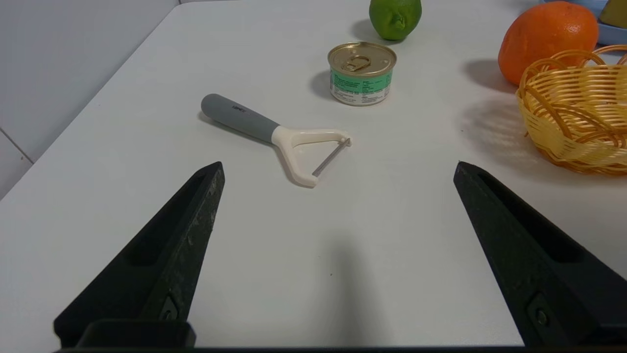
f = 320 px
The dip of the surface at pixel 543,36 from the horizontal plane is 62°.
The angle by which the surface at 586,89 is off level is 51°.
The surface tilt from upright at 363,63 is 83°.
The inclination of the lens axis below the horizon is 46°.
